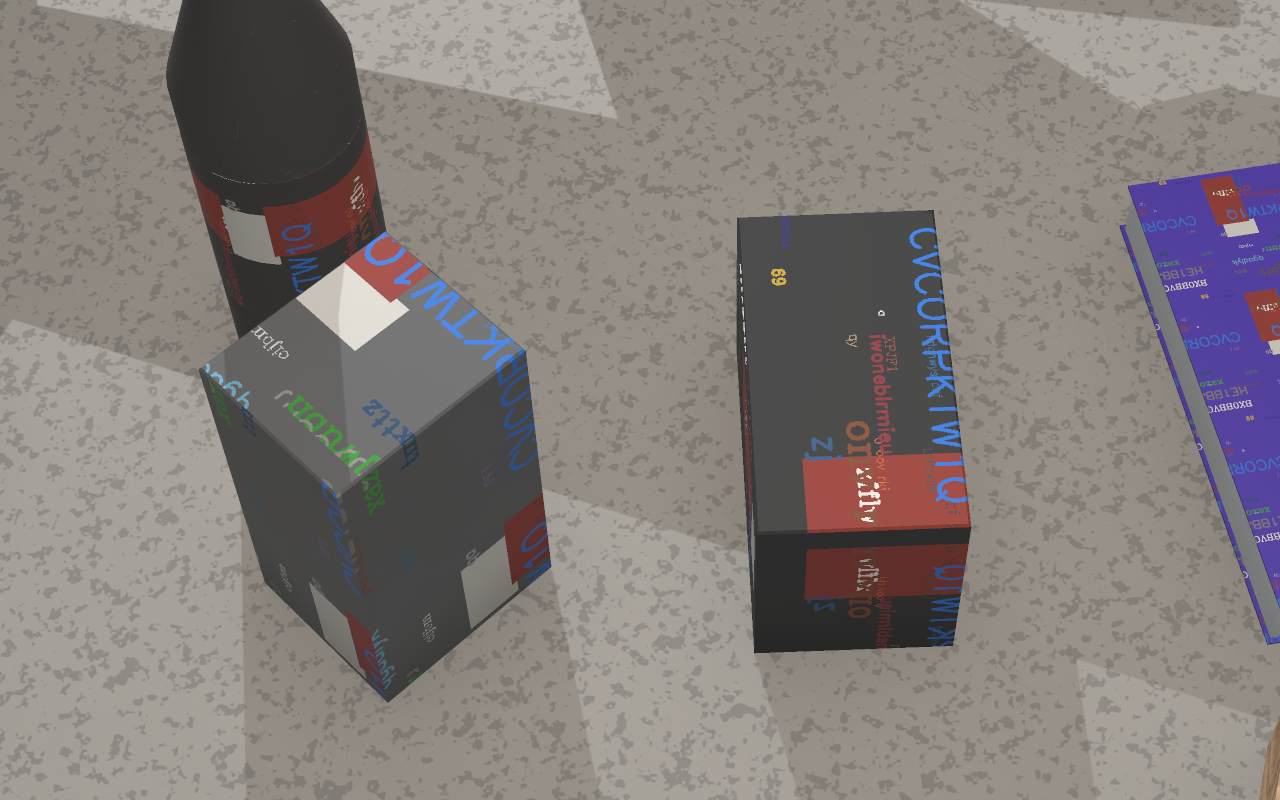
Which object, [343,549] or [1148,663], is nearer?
[343,549]

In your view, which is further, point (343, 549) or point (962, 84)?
point (962, 84)

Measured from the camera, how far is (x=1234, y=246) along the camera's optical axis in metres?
0.873

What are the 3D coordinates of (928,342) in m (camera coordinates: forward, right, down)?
(0.788, 0.093, -0.019)

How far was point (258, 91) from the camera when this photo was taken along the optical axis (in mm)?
757

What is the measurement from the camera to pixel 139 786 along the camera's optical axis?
31.21 inches

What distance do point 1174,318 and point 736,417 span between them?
0.519 feet

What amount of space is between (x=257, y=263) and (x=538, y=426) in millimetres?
117

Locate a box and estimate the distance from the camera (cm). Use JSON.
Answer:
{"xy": [384, 462], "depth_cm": 70.9}

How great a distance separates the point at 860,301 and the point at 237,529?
230mm

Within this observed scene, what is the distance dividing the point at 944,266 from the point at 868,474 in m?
0.164

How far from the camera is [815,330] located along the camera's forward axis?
2.598 ft

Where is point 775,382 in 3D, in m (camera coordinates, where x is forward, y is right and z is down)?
(0.781, 0.043, -0.006)

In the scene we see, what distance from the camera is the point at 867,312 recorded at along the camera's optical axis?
31.31 inches

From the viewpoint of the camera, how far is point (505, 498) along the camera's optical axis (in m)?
0.778

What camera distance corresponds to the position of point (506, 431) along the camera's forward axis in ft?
2.464

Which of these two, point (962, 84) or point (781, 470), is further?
point (962, 84)

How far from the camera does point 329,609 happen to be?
2.585 ft
